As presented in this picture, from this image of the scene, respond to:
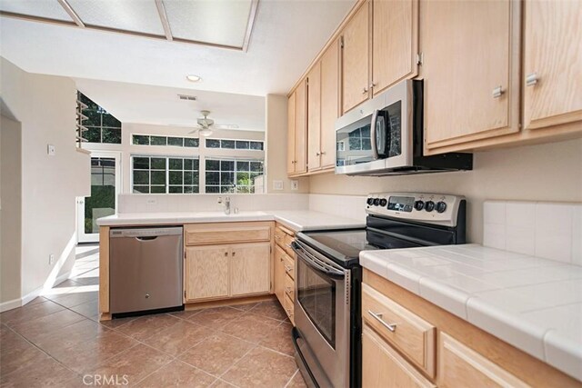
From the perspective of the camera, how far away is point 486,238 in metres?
1.22

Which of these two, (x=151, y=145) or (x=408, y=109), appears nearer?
(x=408, y=109)

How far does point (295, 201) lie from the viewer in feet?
11.2

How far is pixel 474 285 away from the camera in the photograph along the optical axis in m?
0.73

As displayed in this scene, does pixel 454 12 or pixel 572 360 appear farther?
pixel 454 12

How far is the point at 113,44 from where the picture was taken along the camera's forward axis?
2.19 meters

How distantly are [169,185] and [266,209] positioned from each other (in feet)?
12.3

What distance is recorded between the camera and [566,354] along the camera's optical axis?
1.51 feet

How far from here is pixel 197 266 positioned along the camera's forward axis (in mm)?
2570

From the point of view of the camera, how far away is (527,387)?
535 mm

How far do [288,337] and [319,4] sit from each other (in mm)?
2381

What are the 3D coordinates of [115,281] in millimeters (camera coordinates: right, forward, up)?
(-1531, 2404, -764)

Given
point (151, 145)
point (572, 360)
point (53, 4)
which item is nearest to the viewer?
point (572, 360)

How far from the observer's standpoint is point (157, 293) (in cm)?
250

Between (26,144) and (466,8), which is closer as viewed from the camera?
(466,8)

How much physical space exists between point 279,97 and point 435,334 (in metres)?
3.16

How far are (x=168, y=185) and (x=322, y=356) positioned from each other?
18.5 feet

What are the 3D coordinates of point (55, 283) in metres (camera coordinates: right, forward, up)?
(-2.80, 3.26, -1.07)

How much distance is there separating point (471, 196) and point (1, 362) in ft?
9.93

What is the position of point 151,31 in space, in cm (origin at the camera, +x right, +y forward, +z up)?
(-102, 202, 119)

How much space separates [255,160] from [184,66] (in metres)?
4.18

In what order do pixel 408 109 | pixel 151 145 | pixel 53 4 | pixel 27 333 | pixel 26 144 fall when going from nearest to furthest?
pixel 408 109, pixel 53 4, pixel 27 333, pixel 26 144, pixel 151 145

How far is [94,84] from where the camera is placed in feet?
11.8
